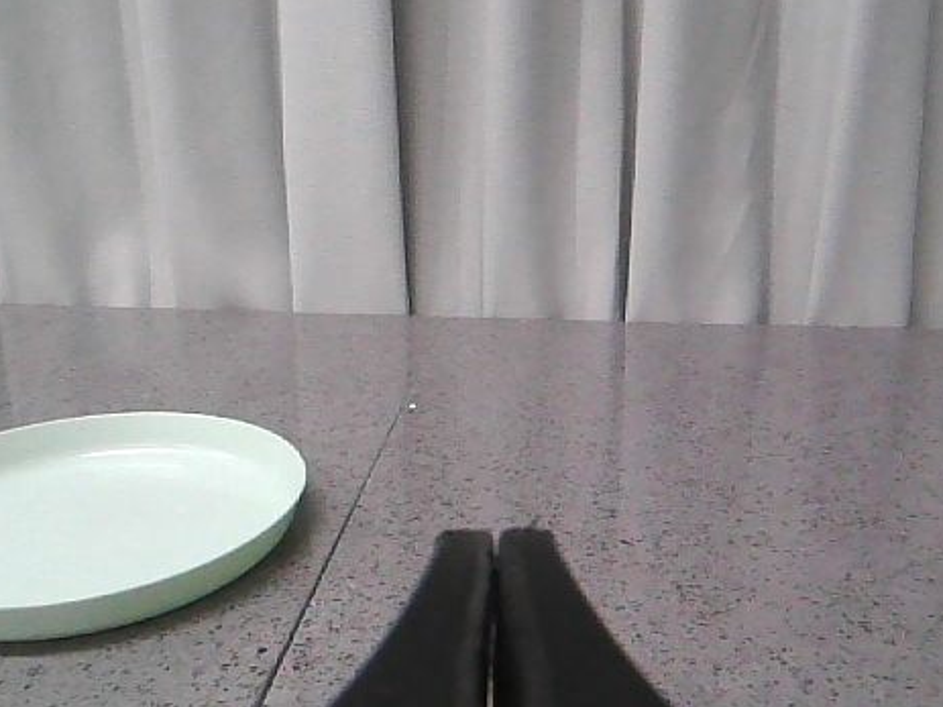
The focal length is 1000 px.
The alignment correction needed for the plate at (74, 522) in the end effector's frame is 185 mm to the left and 163 mm down.
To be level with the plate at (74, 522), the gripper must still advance 292 mm.
